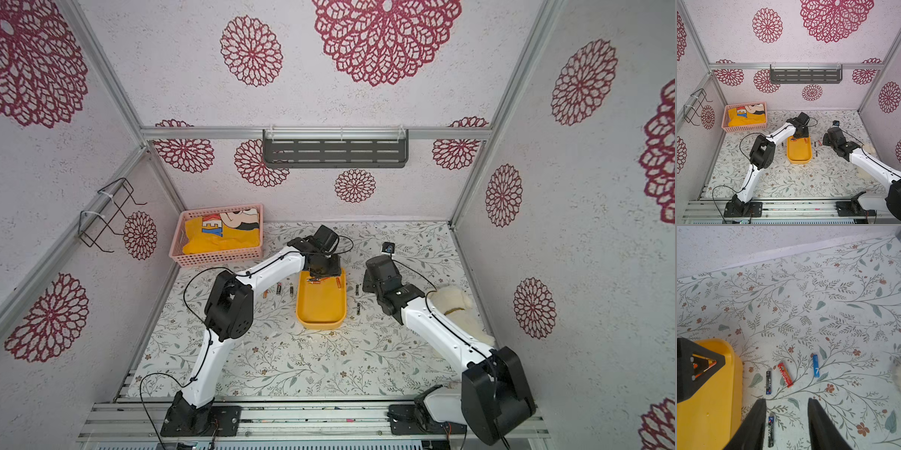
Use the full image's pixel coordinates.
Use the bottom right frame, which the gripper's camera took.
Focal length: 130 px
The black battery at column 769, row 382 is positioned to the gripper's left.
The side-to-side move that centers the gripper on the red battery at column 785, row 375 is 4 millimeters to the left.
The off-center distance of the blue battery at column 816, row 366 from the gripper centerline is 59 millimeters to the right.
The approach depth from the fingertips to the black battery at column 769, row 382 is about 125 millimeters.
